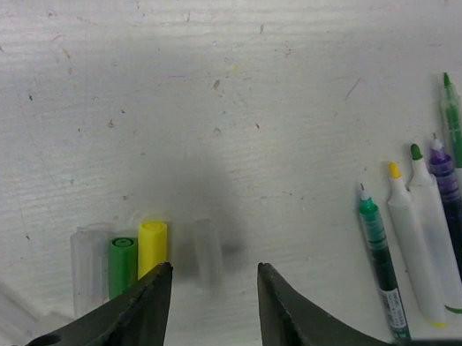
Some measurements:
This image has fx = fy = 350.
1. How far sideways must you move the gripper to be aligned with the yellow cap located at x=152, y=248? Answer in cm.
The horizontal offset in the image from the tool tip to the yellow cap located at x=152, y=248 is 2.9 centimetres to the left.
2. How deep is the yellow cap located at x=152, y=248 relative to the fingertips, in the gripper's pointing direction? Answer in cm.
The approach depth from the fingertips to the yellow cap located at x=152, y=248 is about 0.8 centimetres.
